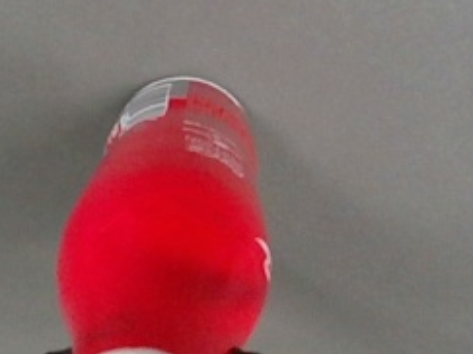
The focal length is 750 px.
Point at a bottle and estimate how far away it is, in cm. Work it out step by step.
Location: (166, 257)
Endpoints: (67, 317), (249, 333)
Apparent size = sqrt((249 - 67)**2 + (333 - 317)**2) = 183 px
Physical size ~ 4.0 cm
Depth = focal length * physical size / apparent size = 750 * 4.0 / 183 = 16.4 cm
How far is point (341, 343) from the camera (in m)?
0.314
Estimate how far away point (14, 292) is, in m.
0.311
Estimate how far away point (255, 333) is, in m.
0.314
